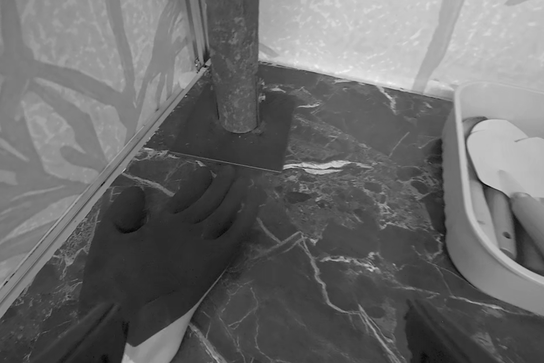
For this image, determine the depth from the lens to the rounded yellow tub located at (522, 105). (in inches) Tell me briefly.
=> Maybe 14.1 inches.
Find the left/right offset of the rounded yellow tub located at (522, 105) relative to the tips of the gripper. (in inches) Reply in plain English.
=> For the rounded yellow tub located at (522, 105): 12.7 inches to the right.
